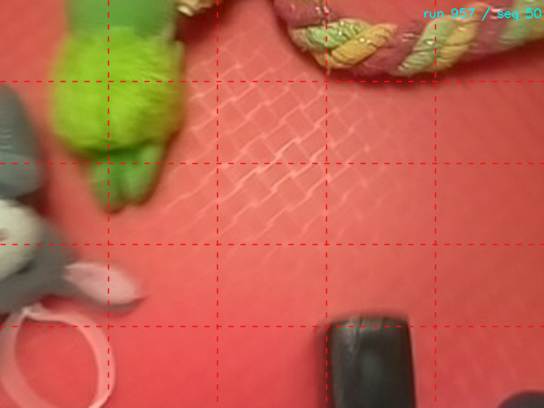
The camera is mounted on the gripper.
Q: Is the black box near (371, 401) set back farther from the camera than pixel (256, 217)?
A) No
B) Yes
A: A
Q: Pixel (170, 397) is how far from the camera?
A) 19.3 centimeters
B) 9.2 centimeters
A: A
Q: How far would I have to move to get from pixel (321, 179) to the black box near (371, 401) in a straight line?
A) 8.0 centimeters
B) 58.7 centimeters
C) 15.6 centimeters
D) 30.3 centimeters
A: A
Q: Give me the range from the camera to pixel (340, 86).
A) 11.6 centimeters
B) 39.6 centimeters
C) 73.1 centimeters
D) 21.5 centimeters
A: D
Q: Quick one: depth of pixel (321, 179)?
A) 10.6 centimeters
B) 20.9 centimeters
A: B
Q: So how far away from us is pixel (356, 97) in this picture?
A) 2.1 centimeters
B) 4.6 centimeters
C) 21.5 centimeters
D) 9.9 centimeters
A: C
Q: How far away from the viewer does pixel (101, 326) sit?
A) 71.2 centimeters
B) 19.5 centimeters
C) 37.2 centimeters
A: B
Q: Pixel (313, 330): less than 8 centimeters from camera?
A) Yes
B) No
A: B
